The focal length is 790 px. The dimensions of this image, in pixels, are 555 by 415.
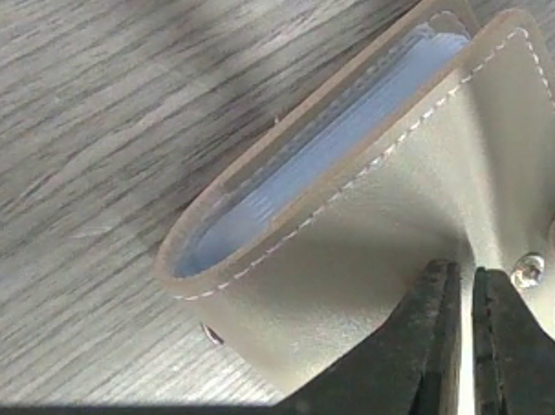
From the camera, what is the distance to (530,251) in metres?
0.152

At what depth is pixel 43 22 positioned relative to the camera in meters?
0.120

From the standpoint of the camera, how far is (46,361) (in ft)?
0.467

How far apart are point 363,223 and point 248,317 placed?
0.024 metres

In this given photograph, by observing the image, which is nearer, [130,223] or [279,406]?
[279,406]

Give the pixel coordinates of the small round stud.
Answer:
(526, 267)

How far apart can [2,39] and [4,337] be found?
0.155 feet

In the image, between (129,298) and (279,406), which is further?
(129,298)

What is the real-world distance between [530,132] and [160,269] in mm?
68

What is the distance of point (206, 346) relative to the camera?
6.13 inches

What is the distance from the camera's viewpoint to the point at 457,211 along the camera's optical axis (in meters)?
0.140

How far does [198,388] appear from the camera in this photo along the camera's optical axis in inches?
6.22

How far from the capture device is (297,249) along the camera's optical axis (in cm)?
13.2

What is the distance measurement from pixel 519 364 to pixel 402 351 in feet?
0.047

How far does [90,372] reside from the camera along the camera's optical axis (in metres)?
0.147

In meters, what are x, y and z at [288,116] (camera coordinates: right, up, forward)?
(0.003, 0.016, 0.143)

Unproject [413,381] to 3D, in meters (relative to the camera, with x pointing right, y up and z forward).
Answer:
(0.015, -0.019, 0.085)
